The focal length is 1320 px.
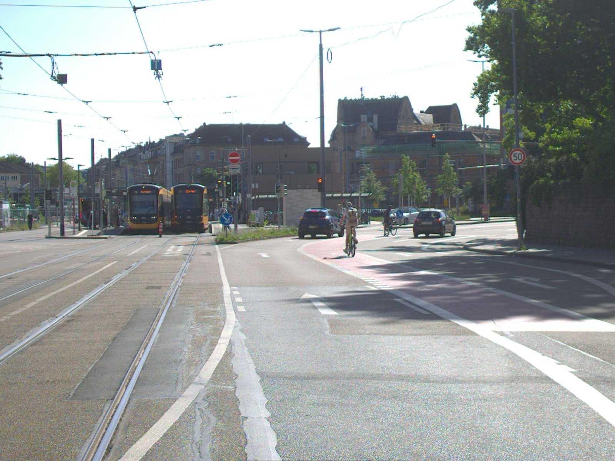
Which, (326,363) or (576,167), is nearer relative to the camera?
(326,363)

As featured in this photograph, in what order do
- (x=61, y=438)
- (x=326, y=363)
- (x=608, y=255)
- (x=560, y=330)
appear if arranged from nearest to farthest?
(x=61, y=438)
(x=326, y=363)
(x=560, y=330)
(x=608, y=255)

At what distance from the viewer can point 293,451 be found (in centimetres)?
823

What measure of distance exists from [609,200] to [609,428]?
120ft

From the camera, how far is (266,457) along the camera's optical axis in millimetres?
7933

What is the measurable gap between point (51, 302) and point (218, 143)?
43.8 metres

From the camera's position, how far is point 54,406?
1035 cm

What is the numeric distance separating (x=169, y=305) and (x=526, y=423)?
11905 mm

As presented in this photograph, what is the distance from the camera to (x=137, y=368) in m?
12.6

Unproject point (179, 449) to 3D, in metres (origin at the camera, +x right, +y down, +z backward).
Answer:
(-0.81, 1.37, -8.30)

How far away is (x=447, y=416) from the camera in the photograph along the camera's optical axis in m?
9.77

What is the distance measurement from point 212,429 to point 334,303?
11684 mm

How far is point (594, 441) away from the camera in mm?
8938

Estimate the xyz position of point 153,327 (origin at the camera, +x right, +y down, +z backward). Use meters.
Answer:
(-2.00, 1.26, -17.13)

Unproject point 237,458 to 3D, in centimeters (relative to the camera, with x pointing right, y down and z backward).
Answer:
(-43, 137, -801)

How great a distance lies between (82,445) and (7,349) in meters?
6.47

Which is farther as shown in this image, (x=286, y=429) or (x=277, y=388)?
(x=277, y=388)

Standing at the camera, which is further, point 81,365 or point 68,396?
point 81,365

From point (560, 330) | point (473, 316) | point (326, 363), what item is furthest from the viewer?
point (473, 316)

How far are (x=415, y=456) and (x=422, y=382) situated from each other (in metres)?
3.64

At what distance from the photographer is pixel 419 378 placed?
12006 millimetres

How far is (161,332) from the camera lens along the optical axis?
1670 cm

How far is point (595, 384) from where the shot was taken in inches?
462
